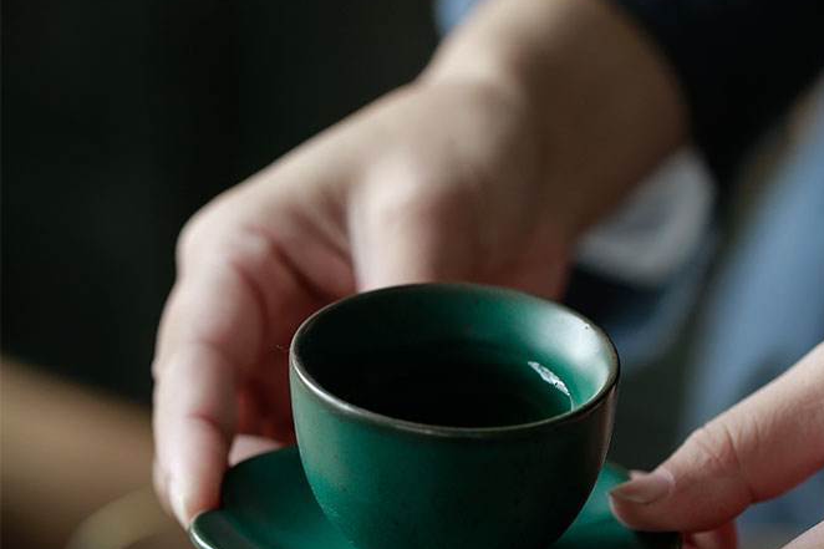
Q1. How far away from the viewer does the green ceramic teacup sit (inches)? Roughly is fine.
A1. 17 inches.

